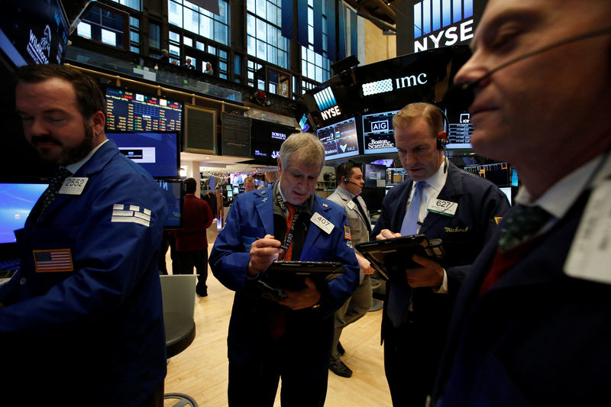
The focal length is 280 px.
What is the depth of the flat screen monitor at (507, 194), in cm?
371.9
